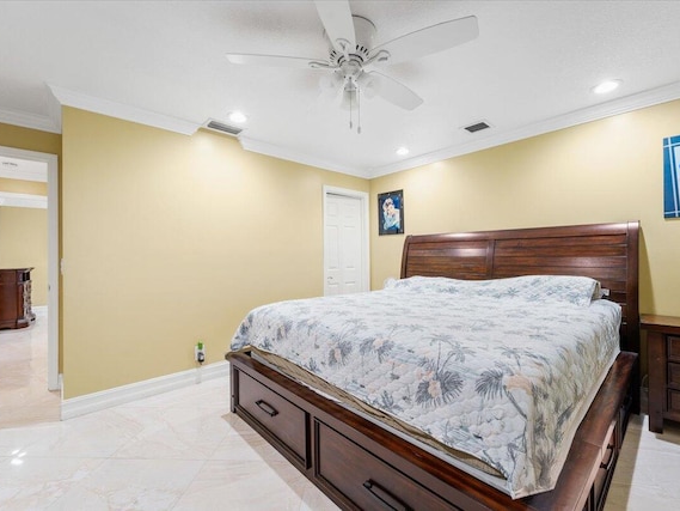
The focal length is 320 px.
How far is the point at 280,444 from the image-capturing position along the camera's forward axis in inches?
80.6

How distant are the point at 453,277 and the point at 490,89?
1.97 m

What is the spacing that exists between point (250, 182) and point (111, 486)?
2887 mm

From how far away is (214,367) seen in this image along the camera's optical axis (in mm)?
3442

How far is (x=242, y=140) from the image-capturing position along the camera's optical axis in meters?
3.64

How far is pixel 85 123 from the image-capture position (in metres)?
2.72

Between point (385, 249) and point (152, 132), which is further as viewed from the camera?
point (385, 249)

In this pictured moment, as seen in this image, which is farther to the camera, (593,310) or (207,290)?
(207,290)

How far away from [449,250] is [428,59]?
2.21 metres

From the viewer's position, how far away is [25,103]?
9.13ft

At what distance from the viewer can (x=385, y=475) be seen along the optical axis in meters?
1.38

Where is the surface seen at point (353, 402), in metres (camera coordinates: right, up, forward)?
(0.07, -0.74, 1.62)

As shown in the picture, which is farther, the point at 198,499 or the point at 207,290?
the point at 207,290

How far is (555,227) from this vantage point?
3.12 m

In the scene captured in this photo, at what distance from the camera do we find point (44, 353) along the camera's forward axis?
4364mm

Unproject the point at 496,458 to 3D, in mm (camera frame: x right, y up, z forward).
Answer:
(513, -664, 1046)

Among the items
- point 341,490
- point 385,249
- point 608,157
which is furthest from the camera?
point 385,249

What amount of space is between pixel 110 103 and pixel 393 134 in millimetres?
2668

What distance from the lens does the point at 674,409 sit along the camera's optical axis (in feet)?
7.04

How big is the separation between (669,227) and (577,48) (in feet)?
5.50

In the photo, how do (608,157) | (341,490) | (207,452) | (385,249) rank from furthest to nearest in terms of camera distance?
(385,249)
(608,157)
(207,452)
(341,490)

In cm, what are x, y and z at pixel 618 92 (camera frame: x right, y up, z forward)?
(230, 134, 263)

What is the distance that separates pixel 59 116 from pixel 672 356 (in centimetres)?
513
